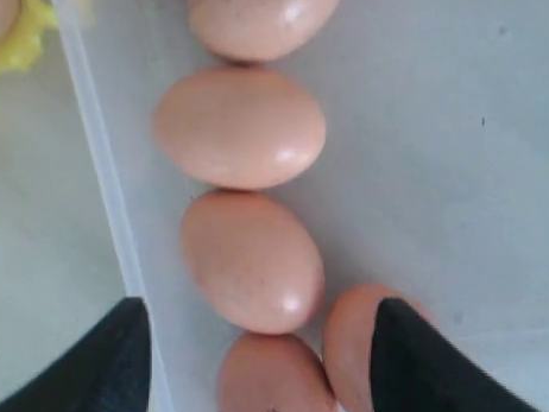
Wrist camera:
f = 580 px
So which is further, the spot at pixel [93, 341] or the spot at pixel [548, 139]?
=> The spot at pixel [548, 139].
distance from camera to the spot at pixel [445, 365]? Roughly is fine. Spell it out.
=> Nine centimetres.
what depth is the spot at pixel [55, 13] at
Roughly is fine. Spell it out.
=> Twenty-one centimetres.
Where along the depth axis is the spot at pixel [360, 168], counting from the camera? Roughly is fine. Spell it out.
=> Twenty-two centimetres.
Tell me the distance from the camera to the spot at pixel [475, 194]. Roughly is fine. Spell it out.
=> Twenty-one centimetres.
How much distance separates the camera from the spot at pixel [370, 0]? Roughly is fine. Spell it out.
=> Twenty-one centimetres.
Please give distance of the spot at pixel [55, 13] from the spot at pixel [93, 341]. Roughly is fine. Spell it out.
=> Sixteen centimetres.
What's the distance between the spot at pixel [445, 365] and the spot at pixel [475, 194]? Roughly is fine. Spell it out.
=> Thirteen centimetres.
